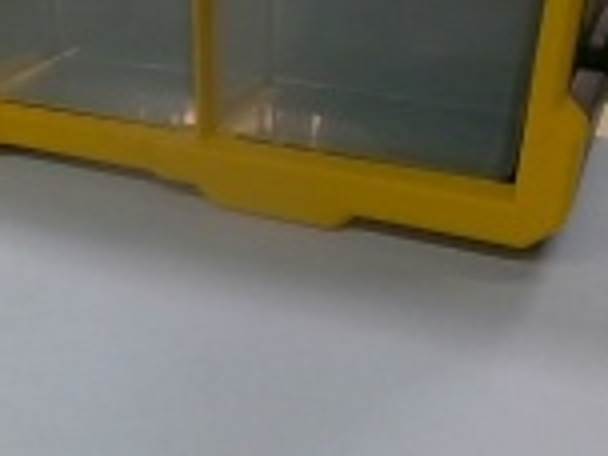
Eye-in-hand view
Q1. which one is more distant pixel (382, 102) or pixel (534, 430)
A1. pixel (382, 102)

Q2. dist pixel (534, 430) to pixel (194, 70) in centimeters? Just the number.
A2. 18.3

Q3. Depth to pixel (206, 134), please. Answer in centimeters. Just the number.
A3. 34.1

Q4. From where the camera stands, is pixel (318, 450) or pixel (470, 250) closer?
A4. pixel (318, 450)

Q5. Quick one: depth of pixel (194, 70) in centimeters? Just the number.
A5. 34.0

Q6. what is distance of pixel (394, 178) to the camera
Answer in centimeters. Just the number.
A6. 31.7

